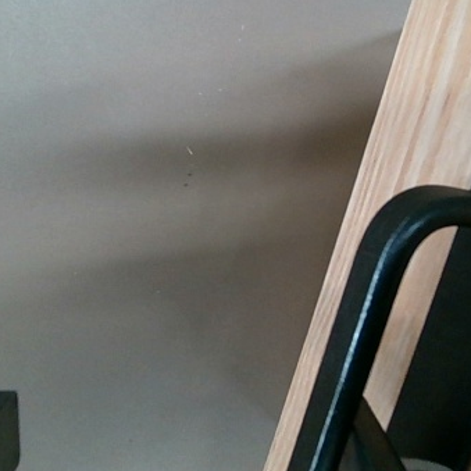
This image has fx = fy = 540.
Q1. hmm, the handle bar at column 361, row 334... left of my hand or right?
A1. right

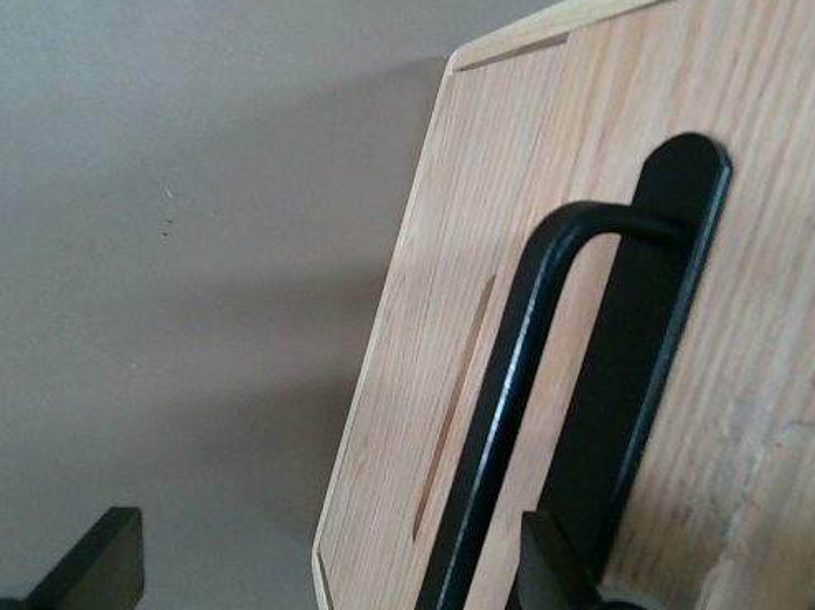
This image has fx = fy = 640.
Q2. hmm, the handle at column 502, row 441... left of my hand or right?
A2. right

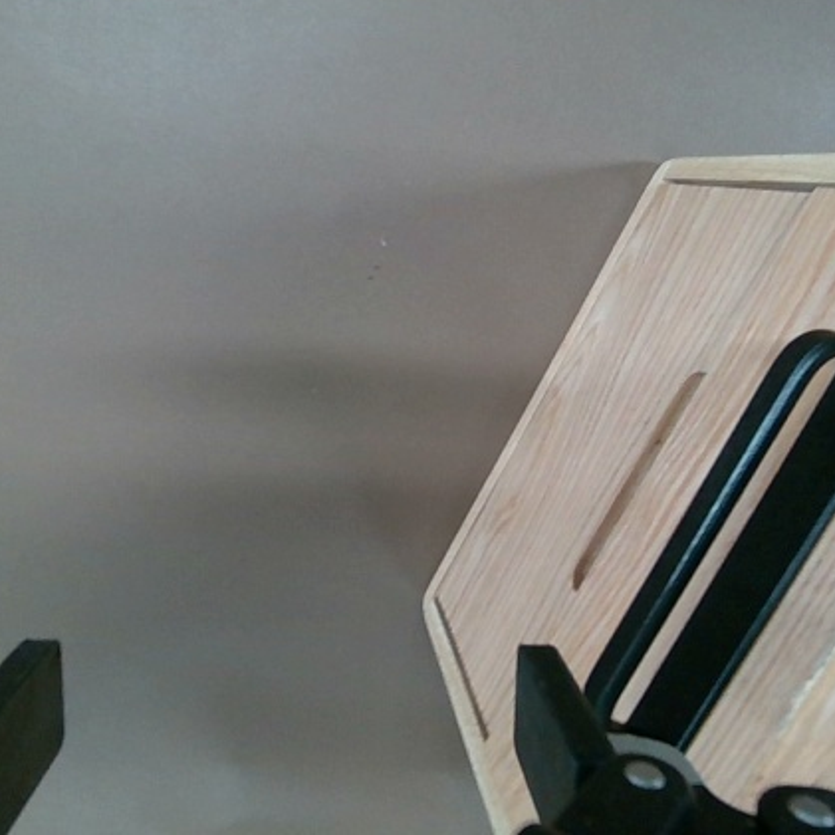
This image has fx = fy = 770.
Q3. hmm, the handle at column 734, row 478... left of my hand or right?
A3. right

